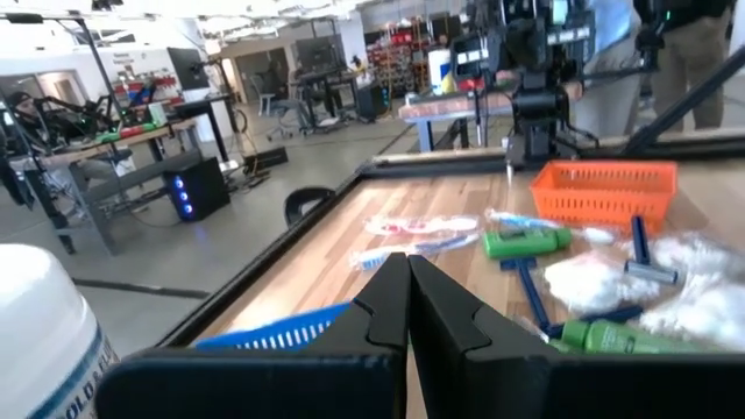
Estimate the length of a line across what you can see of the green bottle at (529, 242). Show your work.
Physical size ≈ 10.1 cm
Opposite edges: (484, 247), (570, 238)
Size in the image = √((570 − 484)² + (247 − 238)²) = 86 px
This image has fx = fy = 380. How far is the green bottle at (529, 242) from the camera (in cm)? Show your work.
Distance = focal length × physical size / size in the image = 380 × 10.1 / 86 = 44.6 cm
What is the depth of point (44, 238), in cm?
350.5
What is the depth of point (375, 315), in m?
0.068
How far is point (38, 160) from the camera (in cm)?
296.8
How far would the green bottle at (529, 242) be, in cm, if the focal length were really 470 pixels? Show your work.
Distance = focal length × physical size / size in the image = 470 × 10.1 / 86 = 55.2 cm
